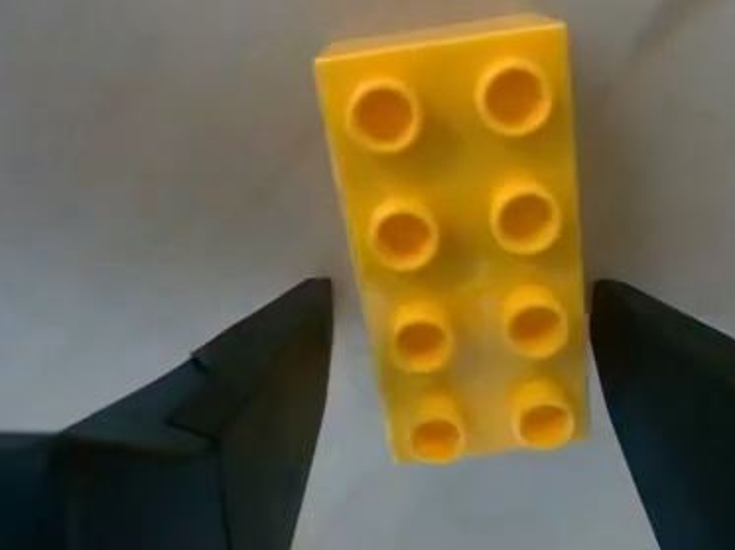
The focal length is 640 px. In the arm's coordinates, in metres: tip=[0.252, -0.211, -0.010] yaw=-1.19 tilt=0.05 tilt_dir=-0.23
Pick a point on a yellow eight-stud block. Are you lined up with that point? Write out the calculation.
Yellow eight-stud block: at (460, 243)
Where the gripper would land: (473, 312)
Offset right in the picture ~ -0.005 m
Offset up in the picture ~ 0.018 m
Picture right, in the arm's axes = (cos(yaw), sin(yaw)) = (cos(-1.19), sin(-1.19)) = (0.372, -0.928)
Picture up, in the arm's axes = (-sin(yaw), cos(yaw)) = (0.928, 0.372)
Move = offset right * picture right + offset up * picture up = -0.005 * (0.372, -0.928) + 0.018 * (0.928, 0.372) = (0.015, 0.011) m
Target = tip + move = (0.252, -0.211) + (0.015, 0.011) = (0.267, -0.200) m
Distance to move = sqrt(0.015**2 + 0.011**2) = 0.019 m
Lined up (within 0.02 m)? 0.019 < 0.02, so yes
